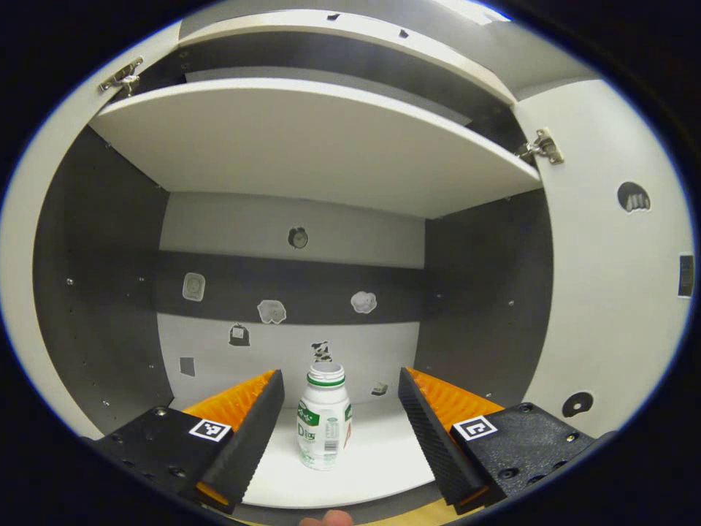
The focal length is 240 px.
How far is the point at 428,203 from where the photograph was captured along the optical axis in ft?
1.15

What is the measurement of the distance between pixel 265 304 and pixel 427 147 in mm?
331

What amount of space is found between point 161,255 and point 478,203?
1.689 feet

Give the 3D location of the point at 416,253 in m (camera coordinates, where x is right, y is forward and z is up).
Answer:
(0.130, 0.447, 0.022)

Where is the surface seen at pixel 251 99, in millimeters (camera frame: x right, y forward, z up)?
(-72, 121, 140)

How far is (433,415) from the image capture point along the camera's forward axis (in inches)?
3.30

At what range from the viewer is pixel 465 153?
0.18 meters

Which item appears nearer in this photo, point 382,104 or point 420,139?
point 382,104

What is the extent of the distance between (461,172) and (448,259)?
0.651 feet

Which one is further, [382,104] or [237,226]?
[237,226]

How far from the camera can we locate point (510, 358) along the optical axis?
0.23 meters

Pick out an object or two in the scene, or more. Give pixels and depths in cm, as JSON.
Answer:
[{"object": "white bottle", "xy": [324, 420], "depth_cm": 18.6}]

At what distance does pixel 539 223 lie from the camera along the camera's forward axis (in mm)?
210

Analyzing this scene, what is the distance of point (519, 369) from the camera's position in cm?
20.9

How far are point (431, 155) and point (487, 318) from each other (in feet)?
0.84

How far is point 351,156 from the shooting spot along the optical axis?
0.731 ft

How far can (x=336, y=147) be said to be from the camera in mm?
205
